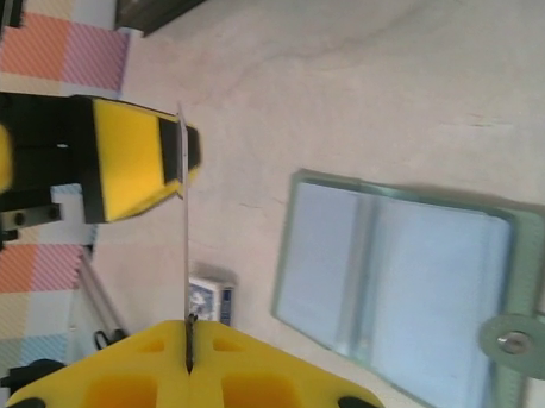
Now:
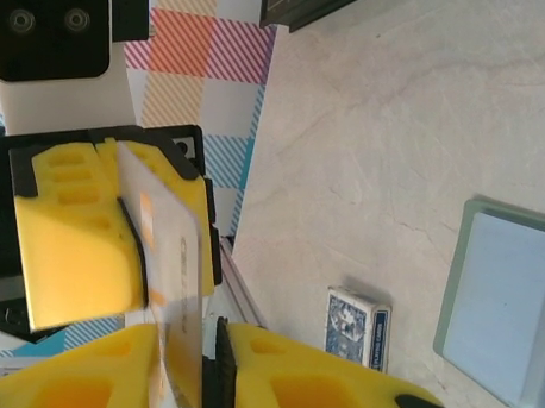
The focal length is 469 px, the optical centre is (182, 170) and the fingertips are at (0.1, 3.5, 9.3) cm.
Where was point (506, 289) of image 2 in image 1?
[323, 246]
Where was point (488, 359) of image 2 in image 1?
[312, 311]
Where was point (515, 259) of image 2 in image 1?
[329, 218]
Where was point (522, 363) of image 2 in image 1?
[337, 308]
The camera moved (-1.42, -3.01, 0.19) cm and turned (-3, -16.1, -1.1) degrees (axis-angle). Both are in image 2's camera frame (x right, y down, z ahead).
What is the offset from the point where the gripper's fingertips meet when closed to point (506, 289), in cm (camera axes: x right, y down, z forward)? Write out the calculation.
Match in image 1: (323, 246)
Lens distortion: small
Corrected for the turn = (323, 246) rotated by (3, 16.1, 1.1) degrees = (481, 234)
Parallax in y = 234 − 289 = -55 px
Pixels from centre = 234 − 170 = 64 px
Depth = (focal length × move down − pixels from centre × move ahead) / parallax = (469 × (-3.01) − 64 × 0.19) / (-55) = (-1411.69 − 12.16) / (-55) = -1423.85 / (-55) = 25.9 cm
Right of the camera ≈ 18.1 cm
Down from the camera ≈ 6.6 cm
Offset = (right, down, depth) − fingertips = (18.1, 6.6, 25.9) − (0.1, 3.5, 9.3) = (18.0, 3.1, 16.6) cm
Between the fingers? no
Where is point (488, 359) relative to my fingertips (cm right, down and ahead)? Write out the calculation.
Match in image 1: (312, 311)
Lens distortion: small
Corrected for the turn = (312, 311) rotated by (3, 16.1, 1.1) degrees = (464, 305)
Parallax in y = 305 − 359 = -54 px
Pixels from centre = 305 − 170 = 135 px
Depth = (focal length × move down − pixels from centre × move ahead) / parallax = (469 × (-3.01) − 135 × 0.19) / (-54) = (-1411.69 − 25.65) / (-54) = -1437.34 / (-54) = 26.6 cm
Right of the camera ≈ 17.5 cm
Down from the camera ≈ 10.9 cm
Offset = (right, down, depth) − fingertips = (17.5, 10.9, 26.6) − (0.1, 3.5, 9.3) = (17.4, 7.4, 17.3) cm
Between the fingers? no
